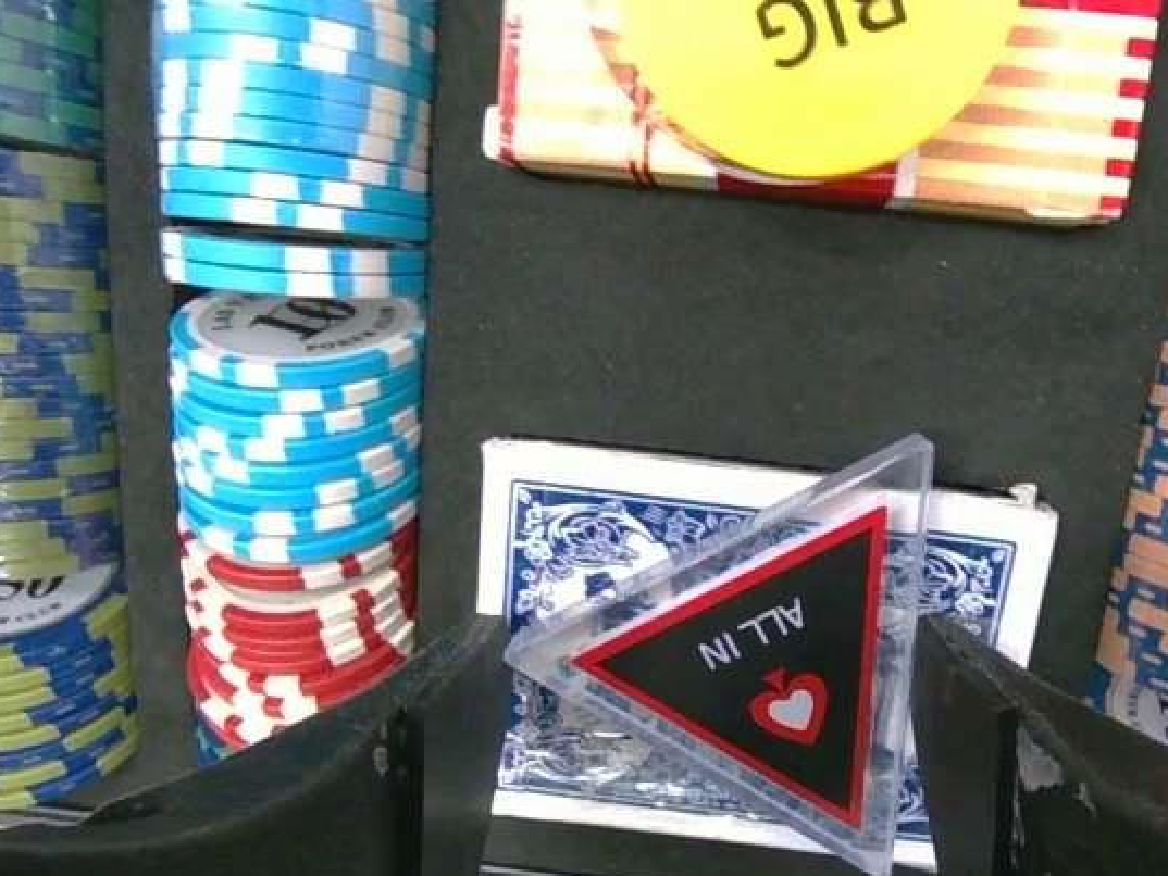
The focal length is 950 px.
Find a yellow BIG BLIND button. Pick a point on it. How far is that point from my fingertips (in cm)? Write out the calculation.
Where the fingertips would meet: pixel (709, 633), depth ≈ 15.0 cm
Yellow BIG BLIND button: pixel (808, 85), depth ≈ 11.6 cm
Forward = object depth - fingertip depth = 11.6 - 15.0 = -3.4 cm
Right of the fingertips ≈ 1.2 cm
Down from the fingertips ≈ -7.1 cm
Distance = √(forward² + right² + down²) = √((-3.4)² + 1.2² + (-7.1)²) = 8.0 cm
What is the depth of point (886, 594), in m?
0.147
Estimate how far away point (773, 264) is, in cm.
14.3
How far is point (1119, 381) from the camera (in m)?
0.145
